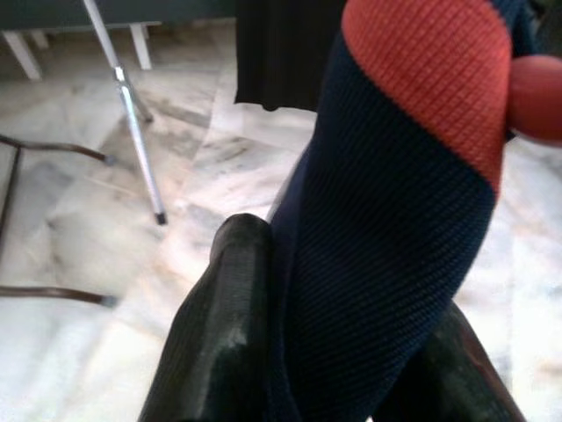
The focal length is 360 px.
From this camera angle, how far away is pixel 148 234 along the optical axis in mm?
892

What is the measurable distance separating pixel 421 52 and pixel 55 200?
1077mm

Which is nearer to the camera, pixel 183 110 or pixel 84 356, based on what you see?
pixel 84 356

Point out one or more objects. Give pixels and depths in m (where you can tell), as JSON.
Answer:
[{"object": "navy cloth", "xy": [377, 245], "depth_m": 0.057}, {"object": "hanger", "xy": [539, 98]}]

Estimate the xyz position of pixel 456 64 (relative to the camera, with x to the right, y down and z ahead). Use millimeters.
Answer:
(26, -22, 53)

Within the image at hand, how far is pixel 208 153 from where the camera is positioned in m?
1.088

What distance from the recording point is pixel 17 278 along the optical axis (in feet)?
2.630

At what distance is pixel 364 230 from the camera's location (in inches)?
2.27

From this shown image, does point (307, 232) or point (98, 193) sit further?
point (98, 193)

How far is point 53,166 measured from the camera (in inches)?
39.47

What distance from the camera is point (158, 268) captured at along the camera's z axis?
84.1 centimetres

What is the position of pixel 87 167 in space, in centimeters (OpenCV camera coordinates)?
(-56.9, -11.9, 101.0)

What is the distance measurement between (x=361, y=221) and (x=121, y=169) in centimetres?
108.0

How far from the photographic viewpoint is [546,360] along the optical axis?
0.813m

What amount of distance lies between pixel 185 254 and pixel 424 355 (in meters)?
0.858

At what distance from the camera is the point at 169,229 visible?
90.5cm

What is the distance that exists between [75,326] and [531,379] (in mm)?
1017

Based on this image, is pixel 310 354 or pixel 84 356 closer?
pixel 310 354
